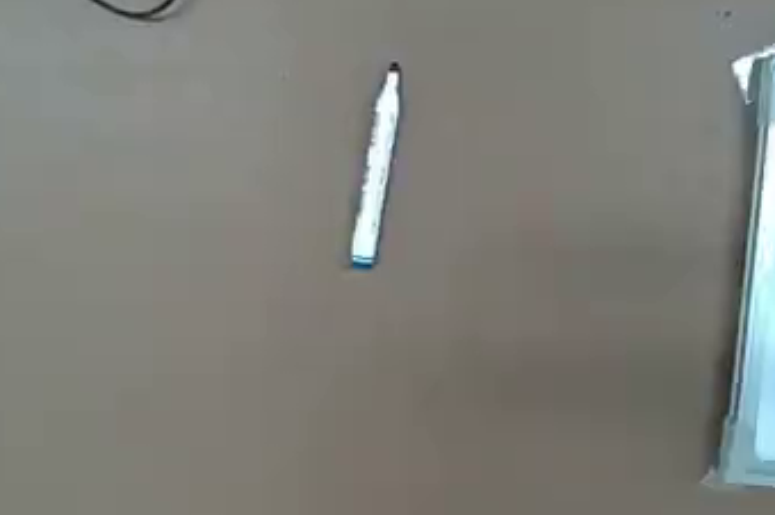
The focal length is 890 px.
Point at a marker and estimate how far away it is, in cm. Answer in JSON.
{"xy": [388, 103], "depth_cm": 58.3}
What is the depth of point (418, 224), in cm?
60.2
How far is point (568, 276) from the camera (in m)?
0.61
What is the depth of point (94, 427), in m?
0.62
